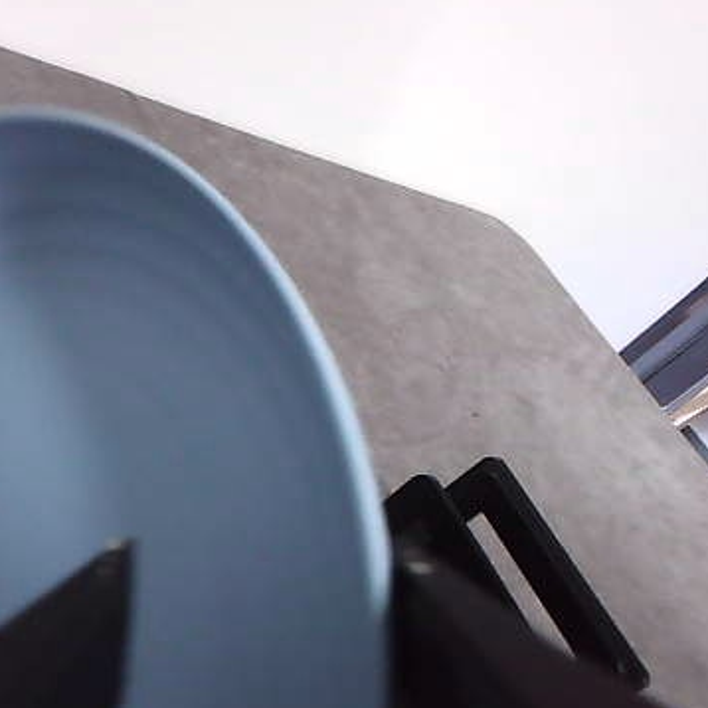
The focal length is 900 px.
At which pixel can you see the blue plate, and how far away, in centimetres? 12,509, 20 centimeters
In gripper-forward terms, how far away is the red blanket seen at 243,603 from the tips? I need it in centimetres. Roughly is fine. No red blanket in view
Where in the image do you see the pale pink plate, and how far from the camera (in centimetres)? Not found
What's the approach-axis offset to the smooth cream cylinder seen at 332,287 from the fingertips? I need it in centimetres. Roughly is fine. No smooth cream cylinder visible
